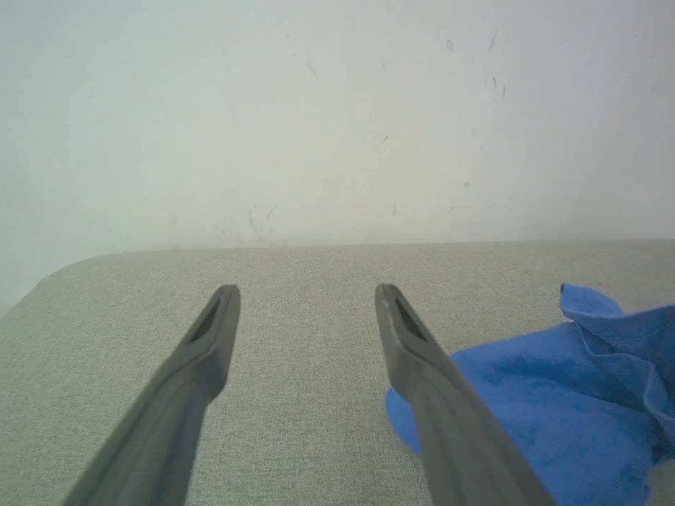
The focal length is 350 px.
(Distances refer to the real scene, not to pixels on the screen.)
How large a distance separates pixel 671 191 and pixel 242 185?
0.820m

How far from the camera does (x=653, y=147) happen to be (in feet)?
2.028

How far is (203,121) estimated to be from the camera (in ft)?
1.771

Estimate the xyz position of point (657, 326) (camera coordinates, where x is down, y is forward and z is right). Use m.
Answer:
(0.042, 0.199, 0.182)

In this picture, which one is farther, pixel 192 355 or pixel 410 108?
pixel 410 108

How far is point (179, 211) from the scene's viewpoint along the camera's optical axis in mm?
623

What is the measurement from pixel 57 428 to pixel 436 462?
1.074 feet

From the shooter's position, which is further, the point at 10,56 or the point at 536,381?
the point at 10,56

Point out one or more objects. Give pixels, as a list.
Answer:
- garment [575,393]

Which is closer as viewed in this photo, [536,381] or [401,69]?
[536,381]

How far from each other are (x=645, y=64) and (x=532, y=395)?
2.031 ft

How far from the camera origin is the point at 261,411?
268 millimetres

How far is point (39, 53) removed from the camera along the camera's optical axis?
1.528ft

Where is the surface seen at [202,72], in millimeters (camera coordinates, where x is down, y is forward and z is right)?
(-273, 501, -202)

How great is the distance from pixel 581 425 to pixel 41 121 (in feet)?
2.508

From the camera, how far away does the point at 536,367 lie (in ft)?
0.756

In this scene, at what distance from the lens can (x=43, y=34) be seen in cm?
45.3

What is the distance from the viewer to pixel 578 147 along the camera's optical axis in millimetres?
609
